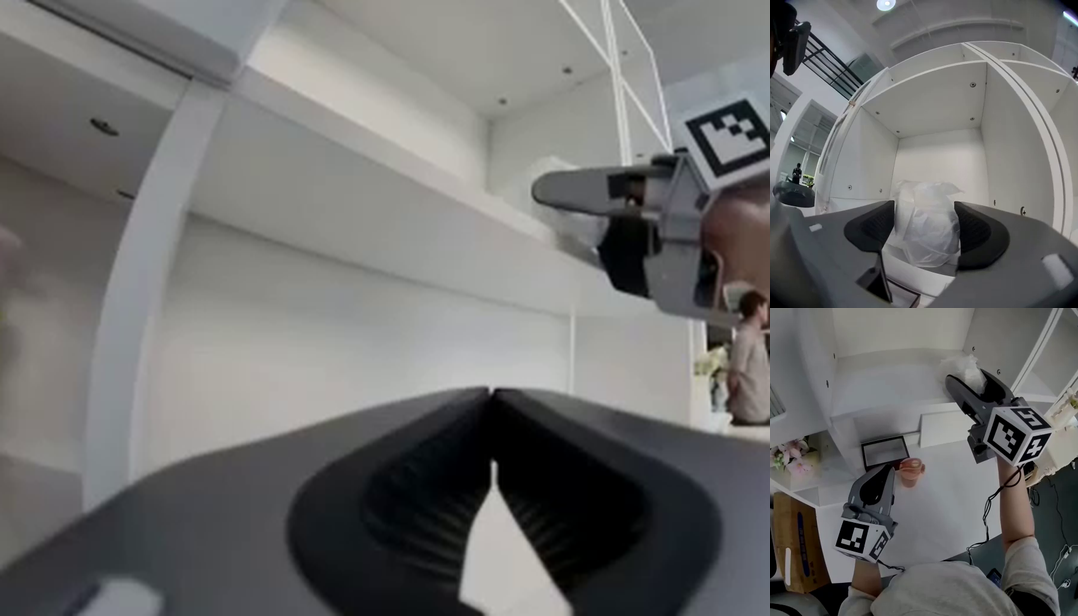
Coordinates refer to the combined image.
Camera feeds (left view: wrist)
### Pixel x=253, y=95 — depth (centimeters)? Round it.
13 cm

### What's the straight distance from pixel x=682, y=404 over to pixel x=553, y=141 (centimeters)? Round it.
51 cm

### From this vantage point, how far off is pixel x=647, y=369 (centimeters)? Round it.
54 cm

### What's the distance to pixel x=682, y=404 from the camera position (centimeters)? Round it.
49 cm

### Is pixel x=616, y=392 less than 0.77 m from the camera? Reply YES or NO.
YES

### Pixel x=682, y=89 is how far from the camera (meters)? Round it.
3.43 m

